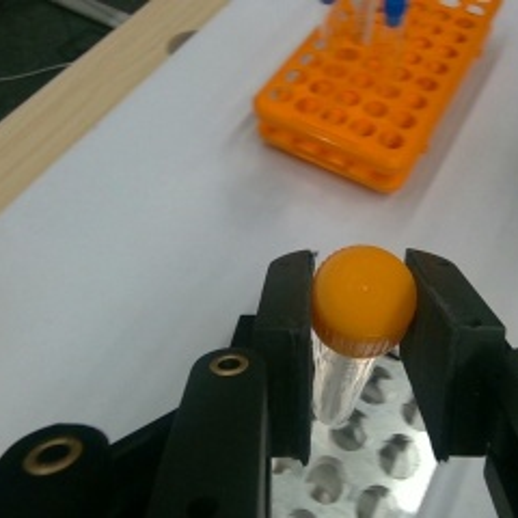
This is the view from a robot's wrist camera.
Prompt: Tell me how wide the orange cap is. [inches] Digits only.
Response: 0.7

